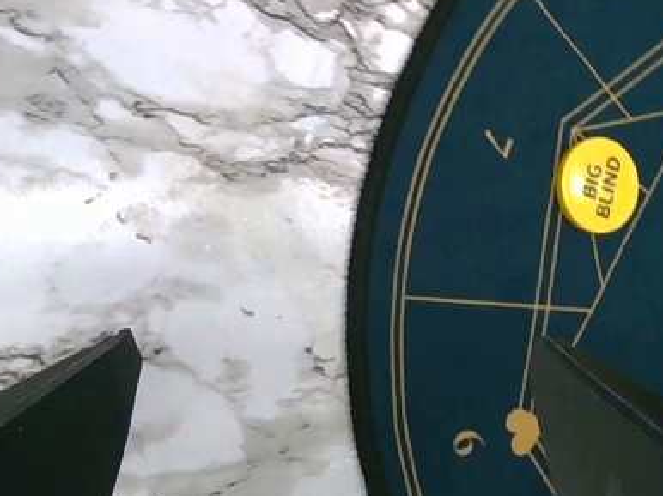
Point <332, 114> is further than point <134, 361> by how much (cm)? Reply in plain English.
Answer: Close to 15.7 centimetres.
Point <315, 237> is further than point <79, 462> by how much (cm)? Reply in plain English.
Answer: Close to 19.0 centimetres.
Please give distance of point <315, 237> from point <596, 311>. Report lengths in cm. Reply in plain English.
Answer: It's about 16.0 centimetres.
